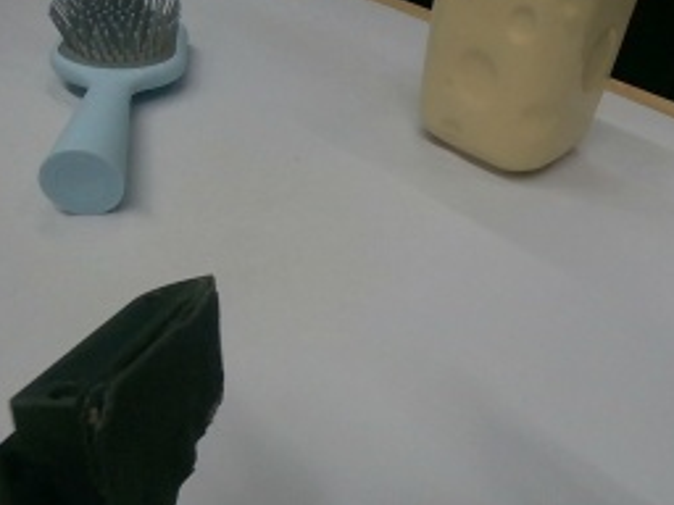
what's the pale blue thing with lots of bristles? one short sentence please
it's a hairbrush.
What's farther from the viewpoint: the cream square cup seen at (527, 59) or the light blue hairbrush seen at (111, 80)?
the light blue hairbrush
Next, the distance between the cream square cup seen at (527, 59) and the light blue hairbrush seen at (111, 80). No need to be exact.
21 cm
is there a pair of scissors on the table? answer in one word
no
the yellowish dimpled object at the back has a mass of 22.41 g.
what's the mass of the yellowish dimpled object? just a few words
22.41 g
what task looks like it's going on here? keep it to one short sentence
a gripper seems to be working around objects on a white table, maybe about to pick one up.
